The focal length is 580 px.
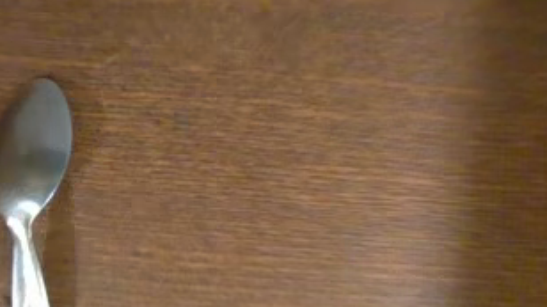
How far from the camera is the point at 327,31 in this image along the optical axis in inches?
7.42

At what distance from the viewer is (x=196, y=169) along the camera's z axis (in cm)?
18.4

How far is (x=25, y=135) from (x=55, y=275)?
4.6 cm

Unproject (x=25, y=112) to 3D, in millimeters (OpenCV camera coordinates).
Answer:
(-78, -13, 177)

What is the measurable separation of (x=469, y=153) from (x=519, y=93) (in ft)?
0.080

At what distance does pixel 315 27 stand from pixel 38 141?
9.4 cm

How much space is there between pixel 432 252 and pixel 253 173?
65mm

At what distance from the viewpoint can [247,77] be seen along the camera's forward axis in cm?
18.5

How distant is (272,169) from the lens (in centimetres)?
18.7

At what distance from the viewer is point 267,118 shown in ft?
0.610

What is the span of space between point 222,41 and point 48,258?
89 millimetres

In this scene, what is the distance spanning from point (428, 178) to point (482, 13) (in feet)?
0.176

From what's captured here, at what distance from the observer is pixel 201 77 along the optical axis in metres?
0.183

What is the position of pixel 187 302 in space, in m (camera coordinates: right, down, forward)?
(-0.029, 0.049, 0.185)

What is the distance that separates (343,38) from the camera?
189 millimetres

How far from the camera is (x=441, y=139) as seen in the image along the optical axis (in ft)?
0.630

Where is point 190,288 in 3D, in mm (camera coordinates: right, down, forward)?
(-27, 44, 185)

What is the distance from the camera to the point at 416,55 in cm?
19.1
